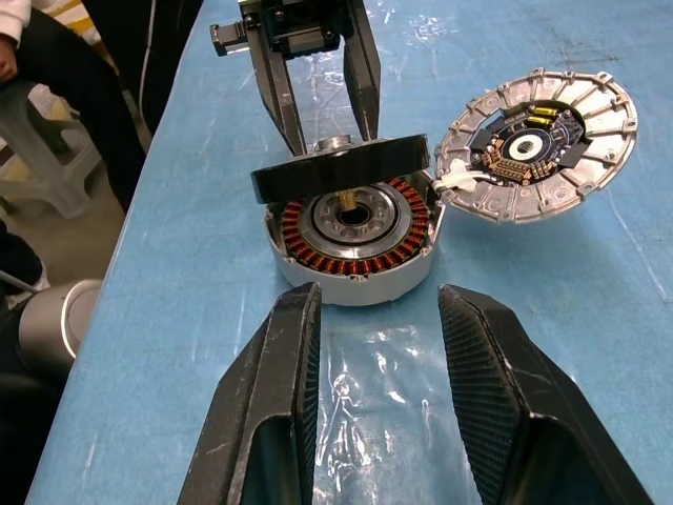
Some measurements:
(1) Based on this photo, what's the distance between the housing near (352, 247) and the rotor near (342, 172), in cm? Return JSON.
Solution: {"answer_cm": 5.9}
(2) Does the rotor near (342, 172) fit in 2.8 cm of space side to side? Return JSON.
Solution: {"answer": true}
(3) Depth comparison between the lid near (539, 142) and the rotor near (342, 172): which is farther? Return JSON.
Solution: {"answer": "lid"}
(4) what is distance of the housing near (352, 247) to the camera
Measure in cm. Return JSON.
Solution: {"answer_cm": 20.1}
